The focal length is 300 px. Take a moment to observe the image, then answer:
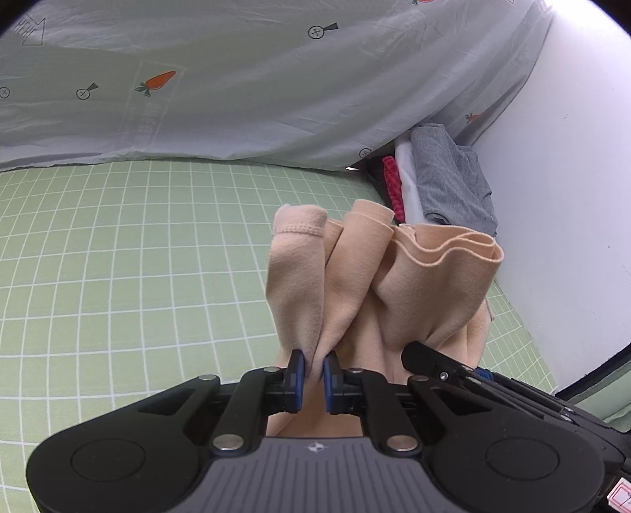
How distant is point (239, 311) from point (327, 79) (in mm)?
433

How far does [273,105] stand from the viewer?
46.3 centimetres

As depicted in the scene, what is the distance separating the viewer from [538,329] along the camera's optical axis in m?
0.548

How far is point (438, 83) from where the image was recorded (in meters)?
0.466

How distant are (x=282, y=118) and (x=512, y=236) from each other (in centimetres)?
58.6

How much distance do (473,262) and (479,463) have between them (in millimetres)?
86

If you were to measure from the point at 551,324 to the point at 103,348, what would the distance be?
32.03 inches

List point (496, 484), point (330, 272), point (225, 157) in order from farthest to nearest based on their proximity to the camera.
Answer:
1. point (225, 157)
2. point (330, 272)
3. point (496, 484)

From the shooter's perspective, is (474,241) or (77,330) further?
(77,330)

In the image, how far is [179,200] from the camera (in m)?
0.412

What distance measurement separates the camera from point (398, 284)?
0.131m

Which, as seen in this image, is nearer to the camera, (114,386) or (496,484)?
(496,484)

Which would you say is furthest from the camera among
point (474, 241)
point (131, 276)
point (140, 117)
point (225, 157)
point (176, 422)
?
point (225, 157)

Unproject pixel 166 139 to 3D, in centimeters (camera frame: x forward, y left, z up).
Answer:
(45.0, 27.6, 27.6)

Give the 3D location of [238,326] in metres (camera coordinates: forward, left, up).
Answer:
(0.325, 0.087, -0.045)

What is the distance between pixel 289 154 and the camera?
1.821 feet

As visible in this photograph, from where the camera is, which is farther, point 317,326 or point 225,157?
point 225,157

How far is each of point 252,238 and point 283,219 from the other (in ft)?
1.023

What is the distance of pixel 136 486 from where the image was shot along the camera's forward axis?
0.133 feet

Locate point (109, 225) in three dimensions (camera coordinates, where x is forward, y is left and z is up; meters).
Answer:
(0.329, 0.283, 0.086)

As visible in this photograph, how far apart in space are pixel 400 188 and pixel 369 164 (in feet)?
0.423

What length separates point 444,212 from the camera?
484 mm

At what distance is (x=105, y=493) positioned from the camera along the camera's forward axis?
0.117 ft
